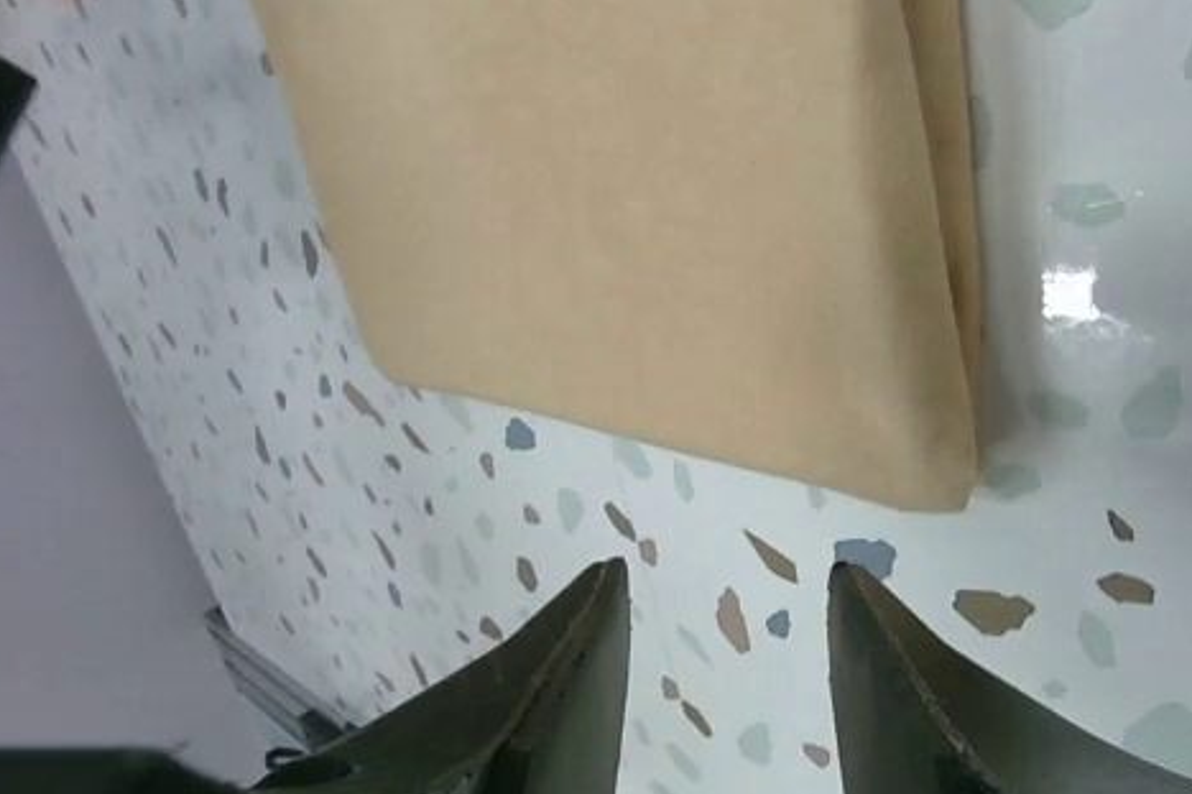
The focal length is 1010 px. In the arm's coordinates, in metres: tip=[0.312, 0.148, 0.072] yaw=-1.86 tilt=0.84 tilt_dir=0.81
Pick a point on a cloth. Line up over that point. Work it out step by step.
Cloth: at (626, 88)
Going straight down, the gripper lands at: (911, 470)
Offset right in the image ≈ -0.076 m
Offset up in the image ≈ 0.055 m
Image right, in the arm's axes = (cos(yaw), sin(yaw)) = (cos(-1.86), sin(-1.86)) = (-0.285, -0.958)
Image up, in the arm's axes = (-sin(yaw), cos(yaw)) = (0.958, -0.285)
Move = offset right × image right + offset up × image up = -0.076 × (-0.285, -0.958) + 0.055 × (0.958, -0.285) = (0.074, 0.057) m
New position = tip + move = (0.312, 0.148) + (0.074, 0.057) = (0.386, 0.205) m
Length of the move = √(0.074² + 0.057²) = 0.093 m
Lined up before moving (within 0.02 m)? 0.093 ≥ 0.02, so no
